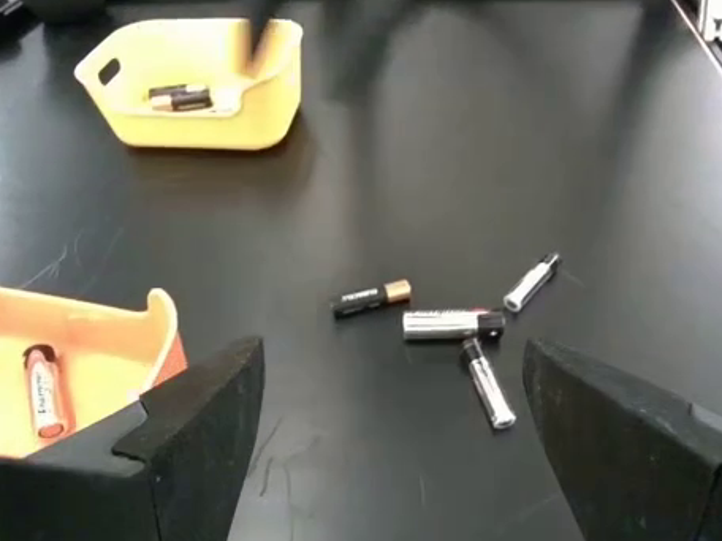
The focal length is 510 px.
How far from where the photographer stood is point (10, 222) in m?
0.354

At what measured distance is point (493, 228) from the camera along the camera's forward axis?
1.086 ft

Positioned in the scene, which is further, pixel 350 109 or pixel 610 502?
pixel 350 109

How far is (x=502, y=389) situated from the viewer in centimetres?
24.5

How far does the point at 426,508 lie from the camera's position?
21.1 centimetres

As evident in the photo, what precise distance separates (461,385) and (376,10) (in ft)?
1.680

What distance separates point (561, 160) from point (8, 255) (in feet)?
1.277

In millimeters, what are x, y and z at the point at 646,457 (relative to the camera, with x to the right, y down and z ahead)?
(38, 25, 68)

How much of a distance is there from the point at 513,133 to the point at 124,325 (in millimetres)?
318

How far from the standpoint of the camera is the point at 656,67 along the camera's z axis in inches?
18.97

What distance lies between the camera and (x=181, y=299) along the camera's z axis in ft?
0.973

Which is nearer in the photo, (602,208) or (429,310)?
(429,310)

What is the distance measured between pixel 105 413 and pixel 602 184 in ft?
1.111

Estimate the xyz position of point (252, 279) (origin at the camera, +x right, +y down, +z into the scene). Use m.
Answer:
(-0.065, 0.005, 0.306)

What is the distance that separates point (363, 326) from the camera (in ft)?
0.915

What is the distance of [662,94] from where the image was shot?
1.461 feet

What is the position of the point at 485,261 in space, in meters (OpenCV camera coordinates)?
(0.074, -0.005, 0.310)

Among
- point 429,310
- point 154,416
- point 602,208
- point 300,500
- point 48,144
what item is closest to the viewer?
point 154,416

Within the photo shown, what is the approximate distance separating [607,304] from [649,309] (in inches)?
0.86

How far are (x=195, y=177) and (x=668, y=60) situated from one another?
0.446m

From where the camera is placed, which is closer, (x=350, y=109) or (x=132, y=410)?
(x=132, y=410)

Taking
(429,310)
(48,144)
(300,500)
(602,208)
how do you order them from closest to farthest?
(300,500), (429,310), (602,208), (48,144)

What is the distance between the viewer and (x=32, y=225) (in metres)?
0.351
